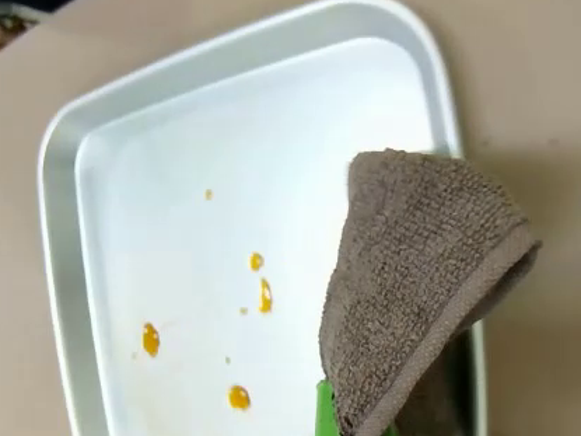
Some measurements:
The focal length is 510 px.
Question: Please tell me the depth of the point at (406, 34) as seen from the camera. (Unit: centimeters)
Answer: Approximately 23.8 centimetres

Question: Is the point at (542, 84) at less than 30 centimetres from the camera? Answer yes or no.
Answer: Yes

Question: Tell me if the point at (128, 375) is nearer to the camera than 10 centimetres. Answer yes or no.
Answer: No

Question: Could you check which is nearer to the camera, the point at (84, 225) or the point at (217, 410)?
Answer: The point at (217, 410)

Question: Let me know the depth of the point at (454, 296). (Unit: centimeters)
Answer: Approximately 11.7 centimetres

Question: How far does the point at (317, 6) lie from the point of view of this shot in centimeters?
Answer: Approximately 24.9 centimetres

